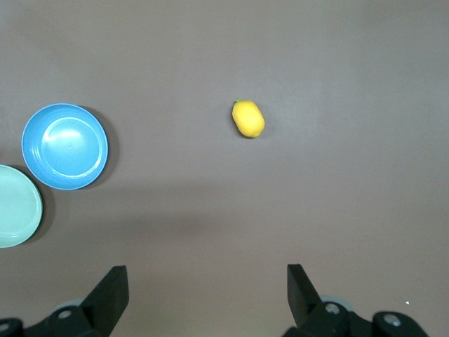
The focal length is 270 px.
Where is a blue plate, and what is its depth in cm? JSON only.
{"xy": [64, 140], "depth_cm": 62.9}
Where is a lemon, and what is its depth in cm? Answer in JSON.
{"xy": [247, 115], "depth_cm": 57.5}
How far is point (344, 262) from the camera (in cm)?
66.1
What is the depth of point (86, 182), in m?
0.62
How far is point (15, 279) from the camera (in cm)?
67.2
